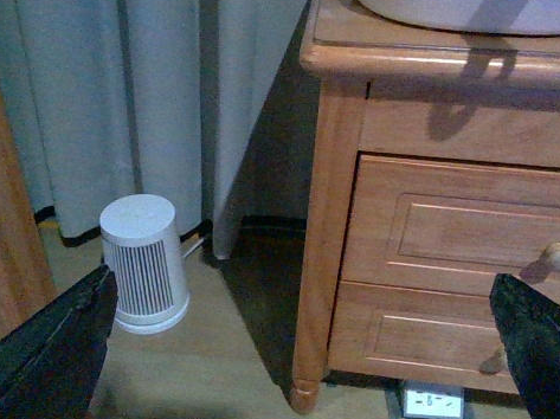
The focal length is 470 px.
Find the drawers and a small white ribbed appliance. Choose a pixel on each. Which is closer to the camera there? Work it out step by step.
Drawers: at (475, 242), depth ≈ 41.9 cm
Small white ribbed appliance: at (143, 260), depth ≈ 70.0 cm
Depths: 41.9 < 70.0
Closer to the camera: drawers
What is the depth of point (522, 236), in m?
0.409
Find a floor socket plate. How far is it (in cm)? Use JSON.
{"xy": [433, 406], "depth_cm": 61.9}
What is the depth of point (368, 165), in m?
0.395
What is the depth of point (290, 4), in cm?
68.3
